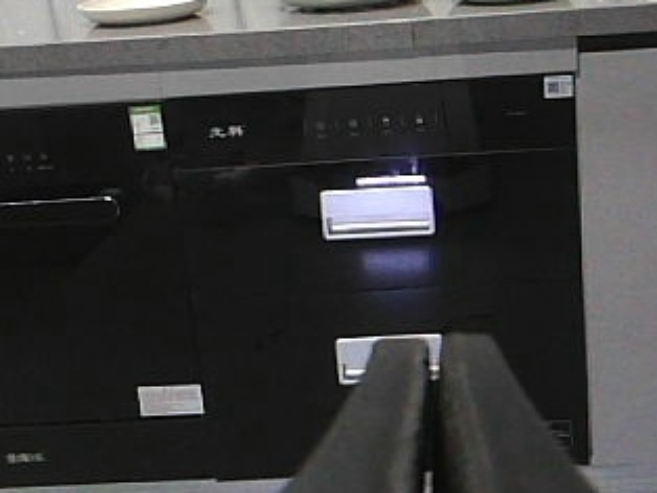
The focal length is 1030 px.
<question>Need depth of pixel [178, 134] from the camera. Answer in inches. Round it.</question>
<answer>59 in</answer>
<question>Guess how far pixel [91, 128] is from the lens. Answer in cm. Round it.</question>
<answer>152 cm</answer>
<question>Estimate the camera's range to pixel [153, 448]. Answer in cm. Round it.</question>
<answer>171 cm</answer>
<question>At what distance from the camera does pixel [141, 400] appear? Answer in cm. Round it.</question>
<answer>167 cm</answer>
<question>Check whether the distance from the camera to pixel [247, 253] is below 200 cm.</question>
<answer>yes</answer>
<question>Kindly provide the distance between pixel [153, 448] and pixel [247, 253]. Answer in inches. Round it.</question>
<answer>14 in</answer>
